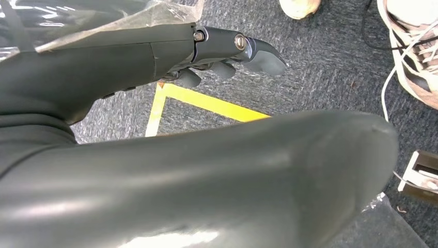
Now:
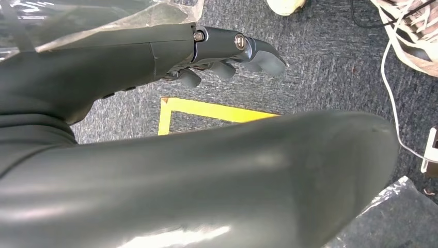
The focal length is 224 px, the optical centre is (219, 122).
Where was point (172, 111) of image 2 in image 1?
[166, 97]
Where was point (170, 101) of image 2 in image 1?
[166, 87]
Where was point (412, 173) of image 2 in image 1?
[390, 191]
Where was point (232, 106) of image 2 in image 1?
[228, 101]
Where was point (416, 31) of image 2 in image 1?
[422, 61]
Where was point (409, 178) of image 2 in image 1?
[386, 194]
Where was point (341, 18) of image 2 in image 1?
[350, 31]
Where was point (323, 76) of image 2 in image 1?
[323, 86]
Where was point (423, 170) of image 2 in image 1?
[399, 189]
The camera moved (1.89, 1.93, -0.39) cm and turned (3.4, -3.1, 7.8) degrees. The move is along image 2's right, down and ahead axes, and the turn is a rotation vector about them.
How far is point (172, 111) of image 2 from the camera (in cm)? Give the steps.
Match in image 1: (166, 97)
Lens distortion: small
Corrected for the turn = (166, 97) rotated by (-3.4, 3.1, -7.8) degrees = (177, 117)
Parallax in y = 117 − 111 = 6 px, too small to triangulate
Estimated depth ≈ 72.8 cm
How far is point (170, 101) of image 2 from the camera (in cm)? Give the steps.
Match in image 1: (166, 87)
Lens distortion: small
Corrected for the turn = (166, 87) rotated by (-3.4, 3.1, -7.8) degrees = (176, 107)
Parallax in x = 176 − 170 = 6 px, too small to triangulate
Estimated depth ≈ 72.7 cm
